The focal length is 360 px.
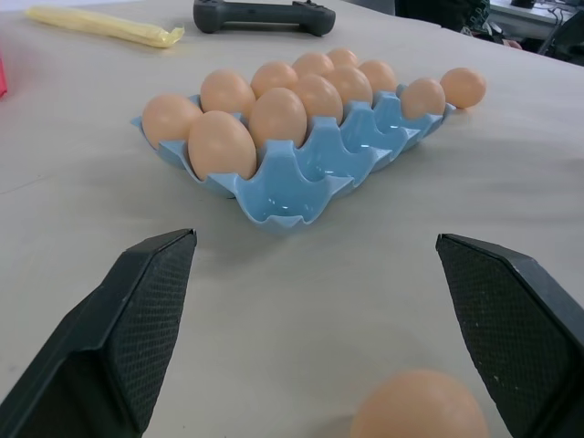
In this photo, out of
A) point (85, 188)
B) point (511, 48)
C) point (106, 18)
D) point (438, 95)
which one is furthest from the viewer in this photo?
point (511, 48)

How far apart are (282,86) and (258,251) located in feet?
0.402

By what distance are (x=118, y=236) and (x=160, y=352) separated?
0.134 metres

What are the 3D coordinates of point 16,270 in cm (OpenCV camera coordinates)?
(-12.8, 2.3, 16.6)

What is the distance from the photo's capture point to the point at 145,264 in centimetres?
7.1

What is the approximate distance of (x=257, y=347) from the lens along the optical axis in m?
0.145

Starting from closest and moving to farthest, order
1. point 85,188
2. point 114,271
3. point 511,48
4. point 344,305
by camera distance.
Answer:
1. point 114,271
2. point 344,305
3. point 85,188
4. point 511,48

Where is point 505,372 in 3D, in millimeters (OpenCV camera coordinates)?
(43, 31, 72)

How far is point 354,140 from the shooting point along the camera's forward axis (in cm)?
24.4

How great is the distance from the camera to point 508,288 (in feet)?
0.233

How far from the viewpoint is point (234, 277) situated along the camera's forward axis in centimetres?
17.6

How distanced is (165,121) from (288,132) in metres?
0.077

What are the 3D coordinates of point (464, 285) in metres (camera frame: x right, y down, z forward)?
(0.042, 0.016, 0.088)

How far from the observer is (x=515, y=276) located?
7.0cm

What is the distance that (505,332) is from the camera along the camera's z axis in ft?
0.236

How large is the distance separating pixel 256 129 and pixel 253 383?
0.141 metres

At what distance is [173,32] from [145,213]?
34.1cm

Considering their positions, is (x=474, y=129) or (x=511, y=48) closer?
(x=474, y=129)

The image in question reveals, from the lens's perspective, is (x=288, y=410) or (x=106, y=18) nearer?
(x=288, y=410)

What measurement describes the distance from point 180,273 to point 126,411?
33mm

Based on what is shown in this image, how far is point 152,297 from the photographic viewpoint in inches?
2.82

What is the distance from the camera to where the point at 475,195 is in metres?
0.251

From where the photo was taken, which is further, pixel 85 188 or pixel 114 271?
pixel 85 188
